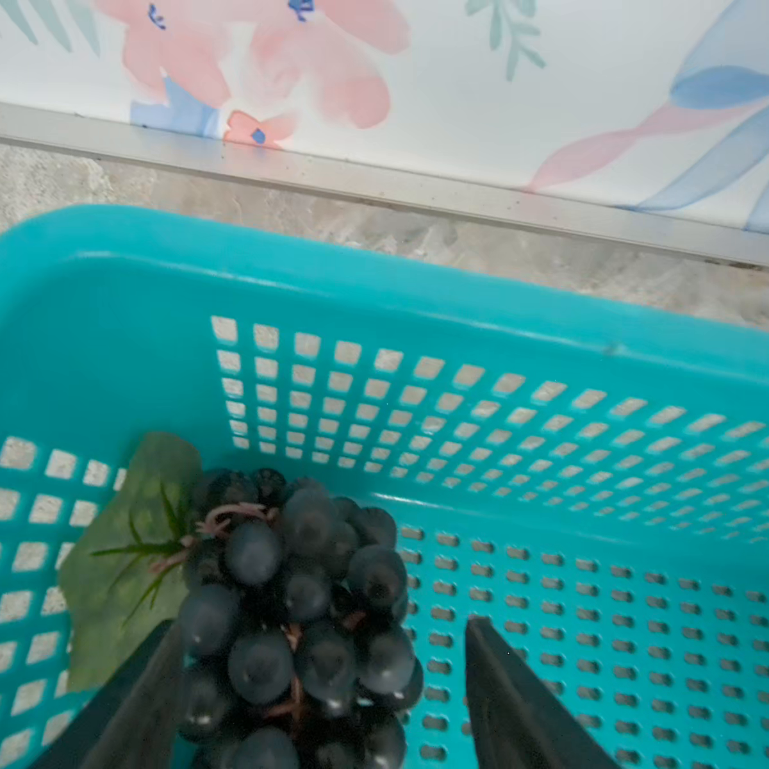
**Question:** For the fingertips, which is closer: the teal basket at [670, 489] or the green leaf at [106, 586]?
A: the green leaf B: the teal basket
**Answer:** A: the green leaf

